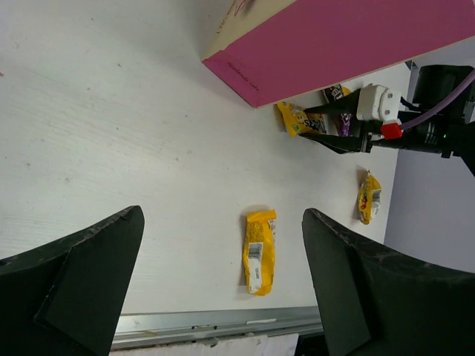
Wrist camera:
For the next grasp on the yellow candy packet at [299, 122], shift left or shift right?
I'm going with right.
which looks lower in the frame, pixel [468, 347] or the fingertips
In the frame, pixel [468, 347] appears lower than the fingertips.
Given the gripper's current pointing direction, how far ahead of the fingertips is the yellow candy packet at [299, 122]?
296 mm ahead.
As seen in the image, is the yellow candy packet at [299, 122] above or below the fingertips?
In the image, the yellow candy packet at [299, 122] is above the fingertips.
